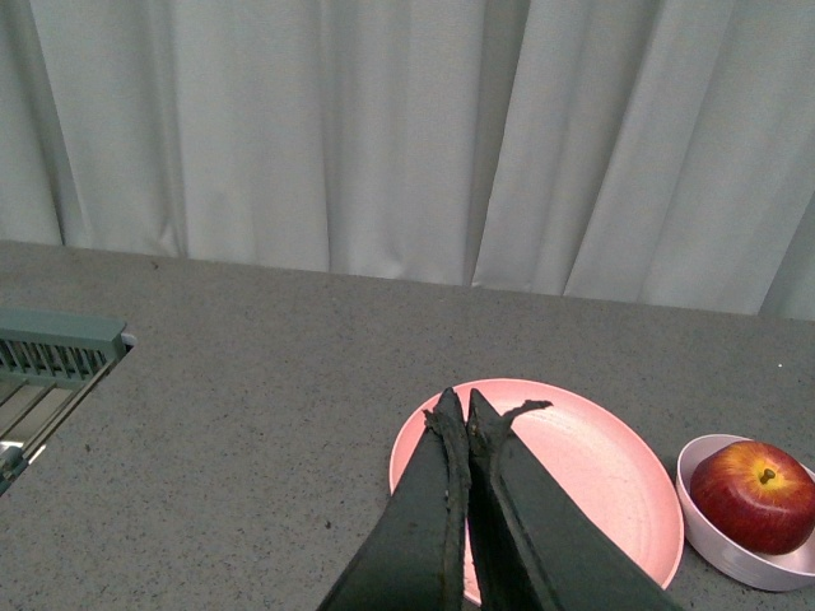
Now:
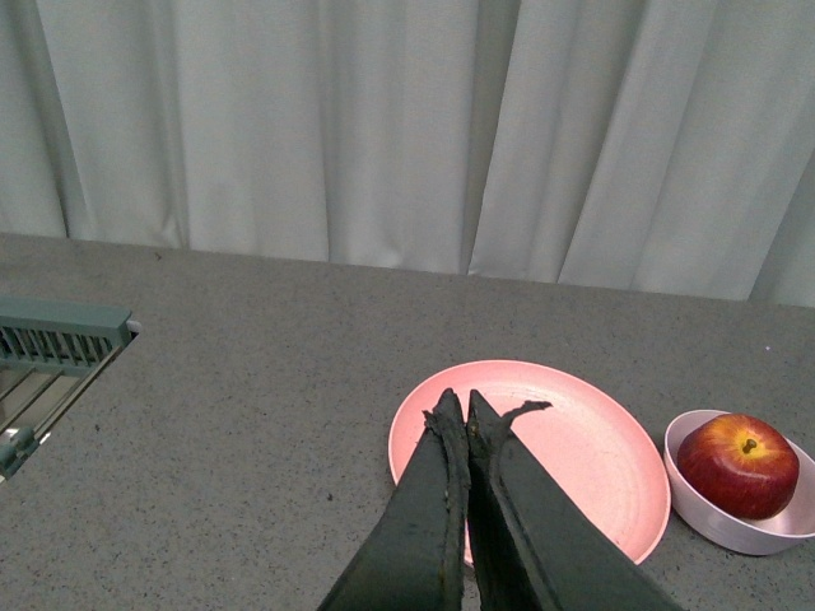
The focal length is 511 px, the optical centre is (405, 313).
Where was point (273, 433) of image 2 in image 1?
[269, 455]
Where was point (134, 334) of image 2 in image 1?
[129, 347]
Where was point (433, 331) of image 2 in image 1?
[436, 346]
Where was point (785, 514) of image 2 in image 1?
[804, 550]
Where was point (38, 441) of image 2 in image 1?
[27, 460]
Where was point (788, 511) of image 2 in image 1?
[808, 546]
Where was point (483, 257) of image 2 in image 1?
[487, 269]
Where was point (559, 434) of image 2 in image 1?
[567, 457]
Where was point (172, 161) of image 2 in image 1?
[170, 168]
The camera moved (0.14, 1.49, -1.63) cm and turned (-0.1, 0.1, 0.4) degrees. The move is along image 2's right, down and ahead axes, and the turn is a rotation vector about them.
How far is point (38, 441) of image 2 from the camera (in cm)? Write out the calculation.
Match in image 1: (27, 460)
Lens distortion: small
Corrected for the turn = (27, 460) rotated by (0.1, -0.1, -0.4) degrees = (27, 462)
Parallax in y = 462 − 441 = 21 px
Pixels from centre = 462 − 313 = 149 px
Depth = (focal length × move down − pixels from centre × move ahead) ÷ parallax = (511 × 1.49 − 149 × (-1.63)) ÷ 21 = (761.39 − (-242.87)) ÷ 21 = 1004.26 ÷ 21 = 47.8 cm
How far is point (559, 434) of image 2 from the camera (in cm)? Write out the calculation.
Match in image 1: (567, 457)
Lens distortion: small
Corrected for the turn = (567, 457) rotated by (0.1, -0.1, -0.4) degrees = (567, 455)
Parallax in y = 455 − 434 = 21 px
Pixels from centre = 455 − 313 = 142 px
Depth = (focal length × move down − pixels from centre × move ahead) ÷ parallax = (511 × 1.49 − 142 × (-1.63)) ÷ 21 = (761.39 − (-231.46)) ÷ 21 = 992.85 ÷ 21 = 47.3 cm
